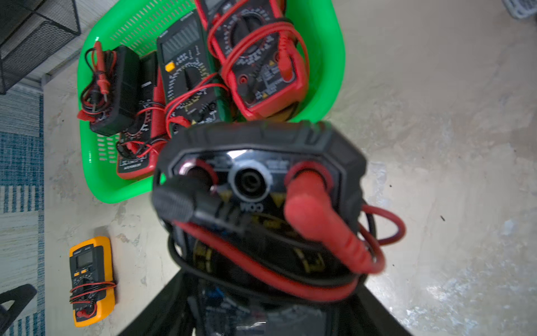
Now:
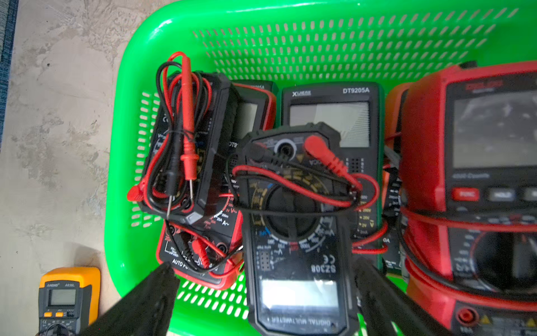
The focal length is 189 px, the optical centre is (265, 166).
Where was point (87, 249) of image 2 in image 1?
[100, 228]
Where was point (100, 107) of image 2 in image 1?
hidden
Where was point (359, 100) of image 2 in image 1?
[190, 20]
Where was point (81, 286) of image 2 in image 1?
[94, 246]
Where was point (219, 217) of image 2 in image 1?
[143, 128]
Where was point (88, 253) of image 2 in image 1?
[101, 231]
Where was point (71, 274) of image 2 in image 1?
[88, 240]
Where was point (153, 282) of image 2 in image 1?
on the gripper
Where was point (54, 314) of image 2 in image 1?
[81, 272]
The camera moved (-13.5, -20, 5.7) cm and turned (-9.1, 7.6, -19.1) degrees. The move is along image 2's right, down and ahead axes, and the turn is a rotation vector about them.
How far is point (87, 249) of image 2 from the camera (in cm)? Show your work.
Match in image 1: (100, 228)
Lens distortion: small
Corrected for the turn = (100, 228) rotated by (9.1, -7.6, 19.1) degrees = (45, 135)
Shift in y = 135 - 249 = -114 px
Pixels from centre = 135 - 166 = -31 px
Depth = (focal length * move down - pixels from centre * move ahead) / shift = (189 * (-20) - (-31) * 5.7) / (-114) = (-3780 - (-176.7)) / (-114) = -3603.3 / (-114) = 31.6 cm
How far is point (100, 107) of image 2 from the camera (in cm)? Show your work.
Match in image 1: hidden, so can't triangulate
Depth by eye: about 31.4 cm
